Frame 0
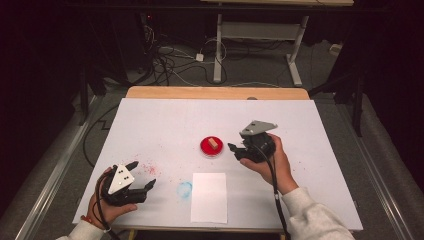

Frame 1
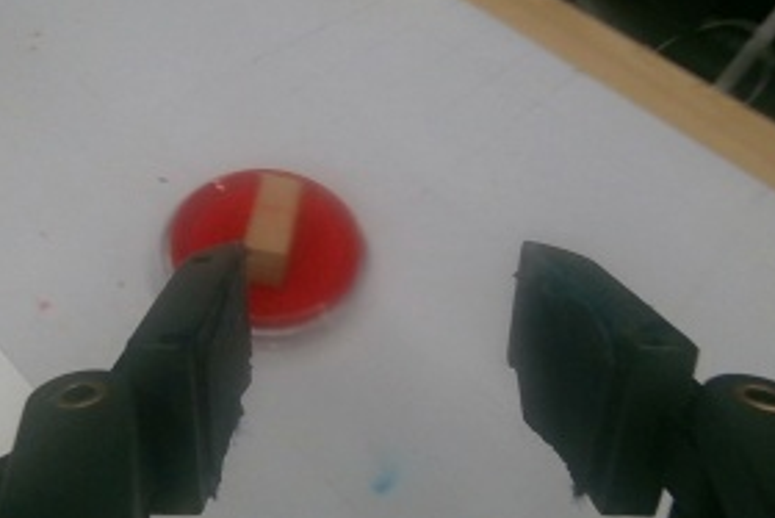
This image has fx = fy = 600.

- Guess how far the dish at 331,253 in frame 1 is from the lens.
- approximately 23.9cm
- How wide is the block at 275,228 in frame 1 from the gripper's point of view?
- approximately 1.7cm
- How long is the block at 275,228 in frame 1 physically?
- approximately 4.3cm
